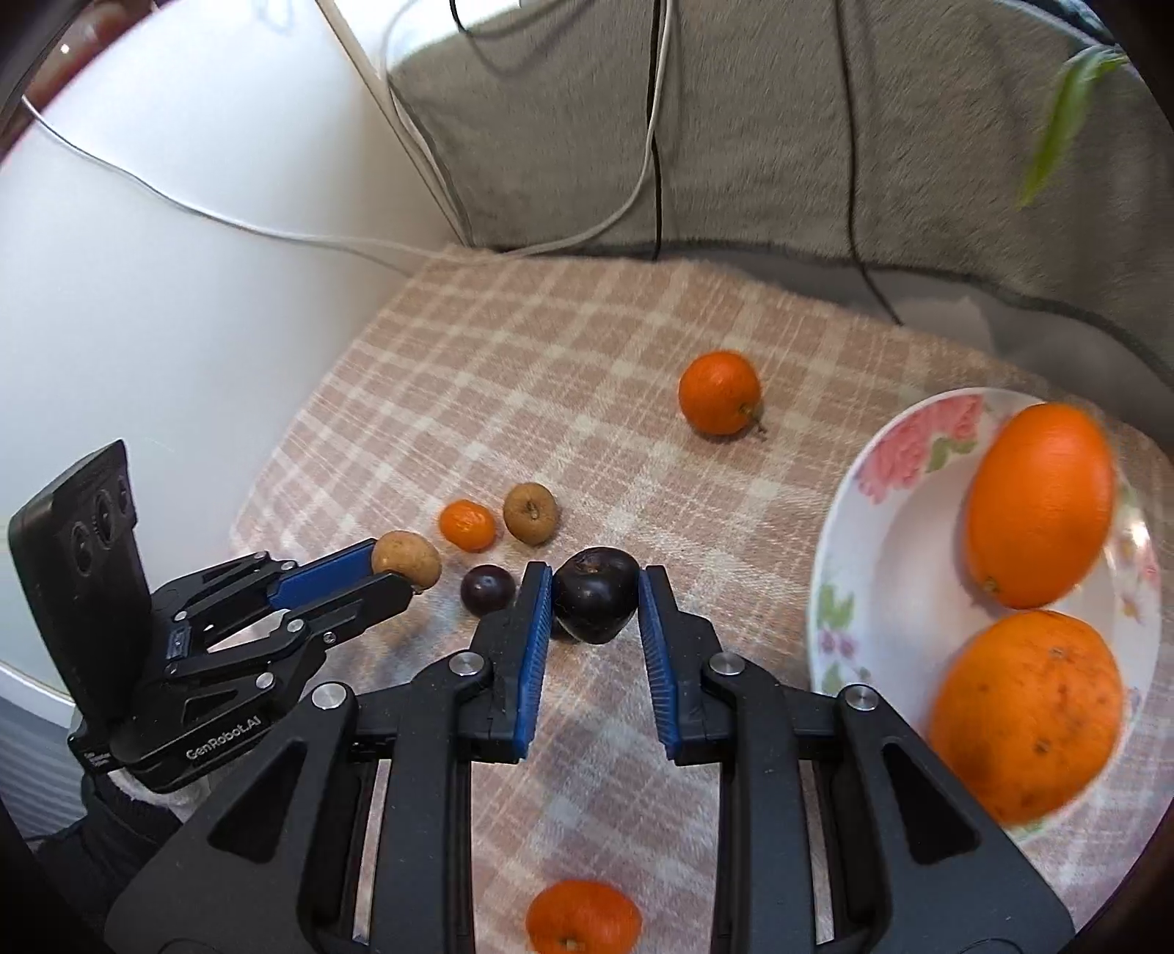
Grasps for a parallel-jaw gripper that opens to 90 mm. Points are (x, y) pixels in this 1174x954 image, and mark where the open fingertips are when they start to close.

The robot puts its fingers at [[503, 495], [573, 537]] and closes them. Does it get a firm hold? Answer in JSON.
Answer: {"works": true}

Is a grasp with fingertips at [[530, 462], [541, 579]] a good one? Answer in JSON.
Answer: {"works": true}

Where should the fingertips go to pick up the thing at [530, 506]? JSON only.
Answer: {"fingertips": [[497, 553], [570, 482]]}

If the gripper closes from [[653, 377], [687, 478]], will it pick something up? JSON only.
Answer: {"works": false, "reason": "slips"}

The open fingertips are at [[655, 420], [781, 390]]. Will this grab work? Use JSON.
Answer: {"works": true}

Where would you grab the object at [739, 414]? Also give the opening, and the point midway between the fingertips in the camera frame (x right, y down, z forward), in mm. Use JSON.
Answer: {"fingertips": [[658, 424], [779, 392]], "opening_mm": 60, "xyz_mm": [60, -25, 201]}

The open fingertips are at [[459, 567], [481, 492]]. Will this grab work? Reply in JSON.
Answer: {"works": true}

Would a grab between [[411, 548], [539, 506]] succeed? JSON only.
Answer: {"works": false, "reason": "blocked"}

